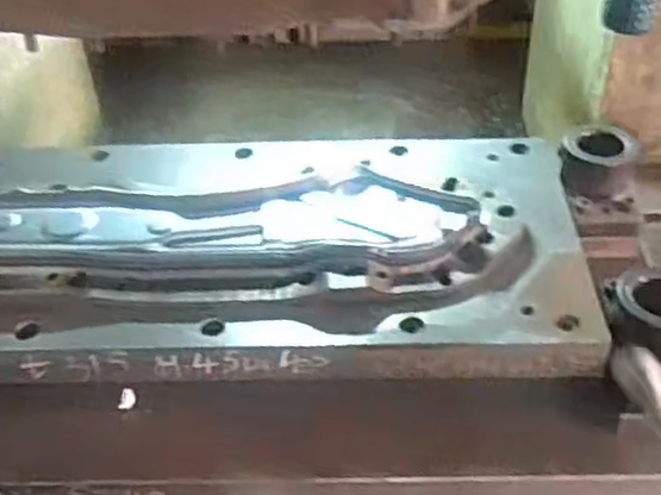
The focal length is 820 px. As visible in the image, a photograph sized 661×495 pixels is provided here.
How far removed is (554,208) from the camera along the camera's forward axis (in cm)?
74.7

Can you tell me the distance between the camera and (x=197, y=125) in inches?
69.71

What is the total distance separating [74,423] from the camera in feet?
2.265

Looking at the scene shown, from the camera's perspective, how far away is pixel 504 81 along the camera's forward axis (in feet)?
6.153

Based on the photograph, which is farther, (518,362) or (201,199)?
(201,199)

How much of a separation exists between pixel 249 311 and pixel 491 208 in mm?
239

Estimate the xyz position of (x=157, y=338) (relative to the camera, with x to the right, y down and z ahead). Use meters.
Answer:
(-0.138, 0.073, 0.660)

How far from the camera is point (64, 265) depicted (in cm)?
70.1

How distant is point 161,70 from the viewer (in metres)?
1.737

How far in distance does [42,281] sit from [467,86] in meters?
1.368

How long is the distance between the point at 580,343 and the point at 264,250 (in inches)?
10.68

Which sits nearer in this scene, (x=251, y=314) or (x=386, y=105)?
(x=251, y=314)

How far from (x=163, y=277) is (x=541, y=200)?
0.347 meters

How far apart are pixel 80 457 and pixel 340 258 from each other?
27.7 cm

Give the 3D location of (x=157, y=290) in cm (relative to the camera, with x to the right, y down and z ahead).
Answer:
(-14.3, 3.6, 68.4)

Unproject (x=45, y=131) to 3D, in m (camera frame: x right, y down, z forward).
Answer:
(-0.483, -0.197, 1.403)

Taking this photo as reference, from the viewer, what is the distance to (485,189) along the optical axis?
0.764m

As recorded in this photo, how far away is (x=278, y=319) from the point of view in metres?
0.664

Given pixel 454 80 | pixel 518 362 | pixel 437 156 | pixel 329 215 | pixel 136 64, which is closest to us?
pixel 518 362

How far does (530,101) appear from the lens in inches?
64.67

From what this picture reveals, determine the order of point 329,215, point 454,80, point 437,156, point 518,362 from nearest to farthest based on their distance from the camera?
point 518,362 → point 329,215 → point 437,156 → point 454,80

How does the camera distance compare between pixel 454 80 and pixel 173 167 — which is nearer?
pixel 173 167

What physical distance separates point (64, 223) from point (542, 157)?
1.528 ft
